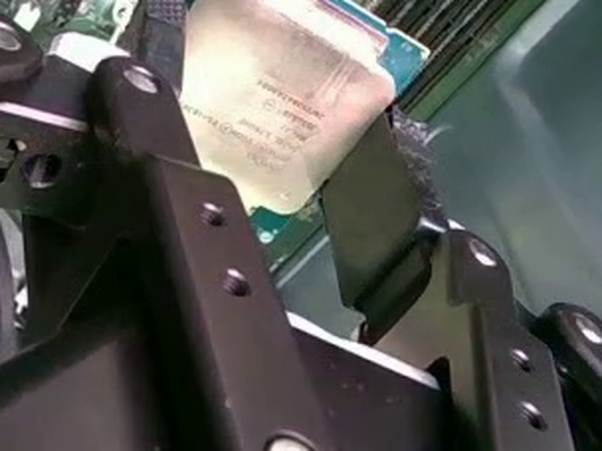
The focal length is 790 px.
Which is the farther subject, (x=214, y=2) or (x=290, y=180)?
(x=290, y=180)

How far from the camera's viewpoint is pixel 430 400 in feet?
0.311

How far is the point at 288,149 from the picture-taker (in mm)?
155

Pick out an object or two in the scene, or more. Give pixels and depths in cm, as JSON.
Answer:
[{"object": "cpu", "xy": [282, 103], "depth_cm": 14.8}]

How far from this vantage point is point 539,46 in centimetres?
28.4

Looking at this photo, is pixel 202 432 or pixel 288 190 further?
pixel 288 190

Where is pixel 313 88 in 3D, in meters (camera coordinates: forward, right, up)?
(0.147, 0.002, 0.026)

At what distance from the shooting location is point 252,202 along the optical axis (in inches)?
6.37

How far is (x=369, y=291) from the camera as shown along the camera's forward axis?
0.139 metres

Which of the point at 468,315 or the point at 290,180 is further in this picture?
the point at 290,180

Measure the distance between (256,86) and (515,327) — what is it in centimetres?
6.5

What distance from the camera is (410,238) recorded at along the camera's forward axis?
0.435 feet

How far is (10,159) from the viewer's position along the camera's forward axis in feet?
0.325

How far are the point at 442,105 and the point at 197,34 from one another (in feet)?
0.607

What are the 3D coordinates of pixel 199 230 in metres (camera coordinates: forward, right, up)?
(0.083, -0.011, 0.000)

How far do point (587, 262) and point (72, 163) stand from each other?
0.512ft

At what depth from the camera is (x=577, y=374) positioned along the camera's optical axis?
0.114 meters

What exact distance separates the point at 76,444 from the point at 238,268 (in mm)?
25
